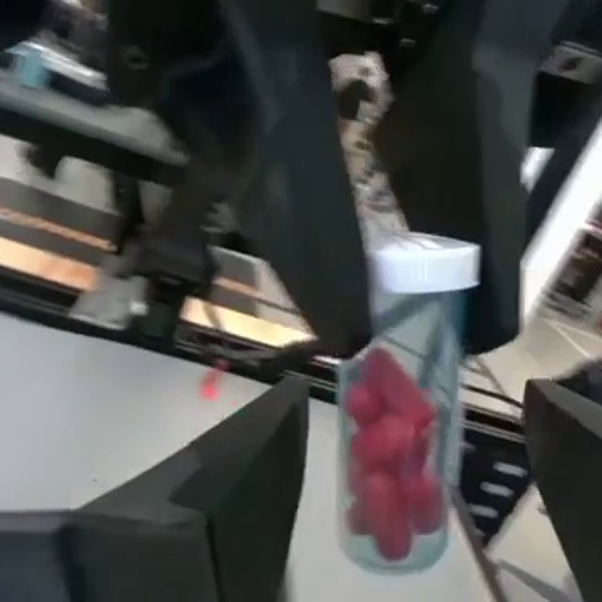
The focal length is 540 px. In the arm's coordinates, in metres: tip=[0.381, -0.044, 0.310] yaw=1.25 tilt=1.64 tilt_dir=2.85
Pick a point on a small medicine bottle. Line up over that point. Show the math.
Small medicine bottle: pixel (395, 452)
Where the gripper would land: (419, 400)
Gap right in the image ≈ -0.002 m
Gap up in the image ≈ -0.007 m
Image right, in the arm's axes = (cos(yaw), sin(yaw)) = (cos(1.25), sin(1.25)) = (0.315, 0.949)
Image up, in the arm's axes = (-sin(yaw), cos(yaw)) = (-0.949, 0.315)
Move = gap right * image right + gap up * image up = -0.002 * (0.315, 0.949) + (-0.007) * (-0.949, 0.315) = (0.006, -0.004) m
New position = tip + move = (0.381, -0.044) + (0.006, -0.004) = (0.387, -0.048) m
Length of the move = sqrt(0.006^2 + (-0.004)^2) = 0.007 m
Lined up before the move (within 0.02 m)? 0.007 < 0.02, so yes
